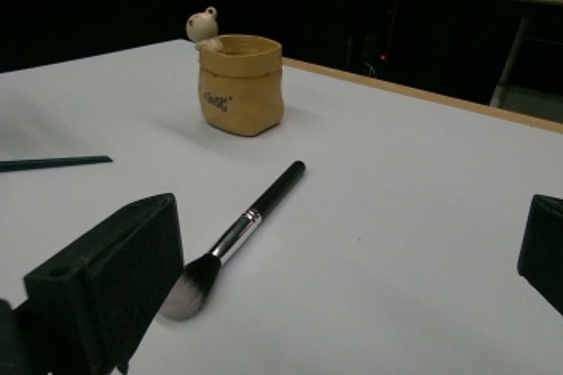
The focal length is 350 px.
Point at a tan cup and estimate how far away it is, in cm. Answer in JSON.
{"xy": [240, 69], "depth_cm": 29.6}
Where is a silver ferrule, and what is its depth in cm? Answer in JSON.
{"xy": [248, 222], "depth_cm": 21.7}
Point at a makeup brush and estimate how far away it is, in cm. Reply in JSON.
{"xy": [185, 299], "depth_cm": 16.6}
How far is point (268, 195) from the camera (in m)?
0.240
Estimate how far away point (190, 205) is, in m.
0.246
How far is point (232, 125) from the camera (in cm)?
32.7
